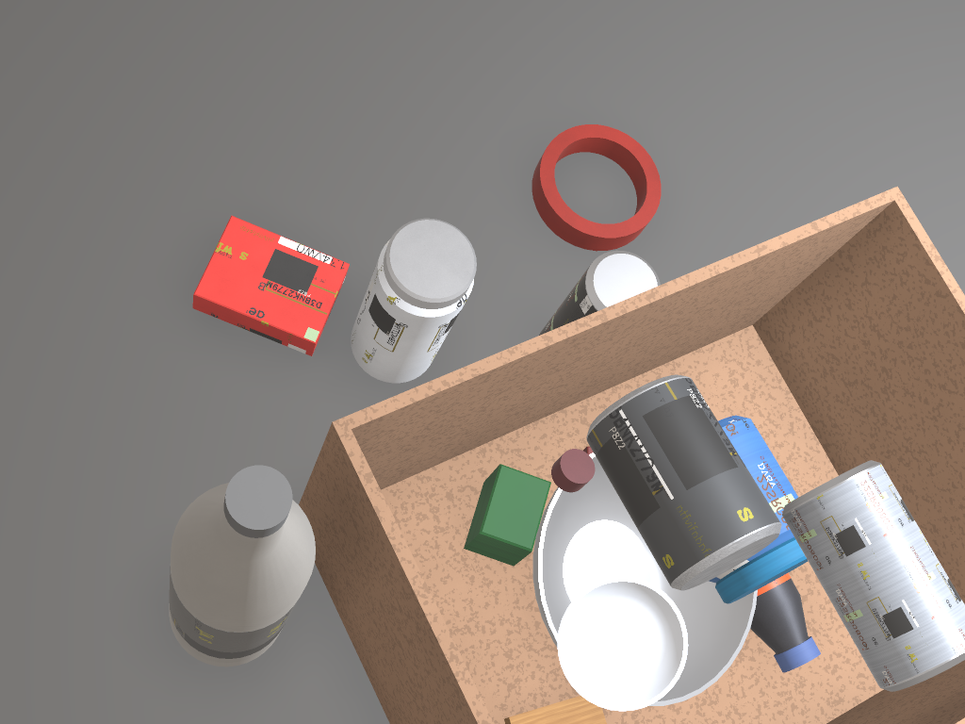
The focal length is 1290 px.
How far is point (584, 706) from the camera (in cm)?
87.2
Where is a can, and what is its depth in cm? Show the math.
Pixel: (880, 576)
Opposite edges: (828, 481), (937, 673)
Size in the image = sqrt((937 - 828)**2 + (673 - 481)**2) = 221 px
True size ~ 12.1 cm
Depth = focal length * true size / size in the image = 1290 * 12.1 / 221 = 70.6 cm
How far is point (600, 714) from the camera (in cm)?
87.3
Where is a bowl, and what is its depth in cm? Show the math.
Pixel: (622, 644)
Opposite edges: (622, 577), (622, 711)
Size in the image = 711 - 577 = 134 px
True size ~ 8.2 cm
Depth = focal length * true size / size in the image = 1290 * 8.2 / 134 = 78.9 cm
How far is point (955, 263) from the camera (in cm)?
109.1
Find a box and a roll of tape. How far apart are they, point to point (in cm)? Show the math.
Box: pixel (269, 286), depth ~ 91.3 cm
Roll of tape: pixel (614, 151), depth ~ 103.6 cm
Gap across the image ~ 28.1 cm
Depth gap = 103.6 - 91.3 = 12.3 cm
Distance = sqrt(gap across the image**2 + depth gap**2) = sqrt(28.1**2 + 12.3**2) = 30.7 cm
